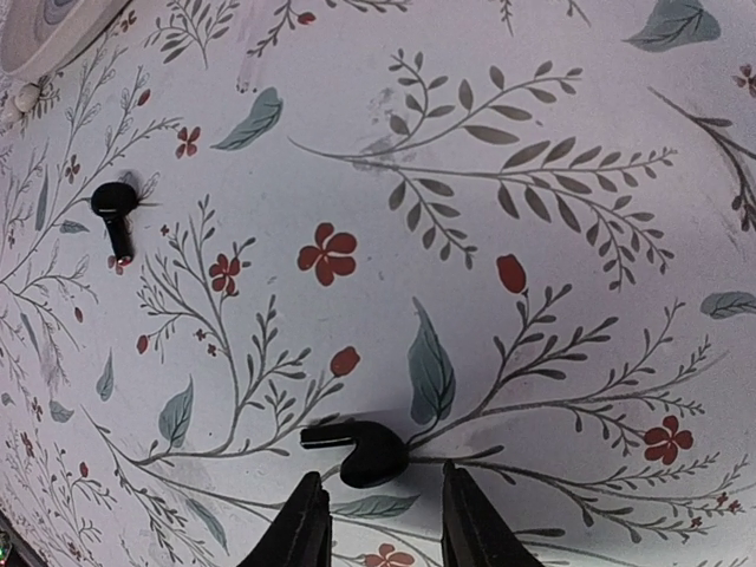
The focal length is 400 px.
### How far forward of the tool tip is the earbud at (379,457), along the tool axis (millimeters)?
8 mm

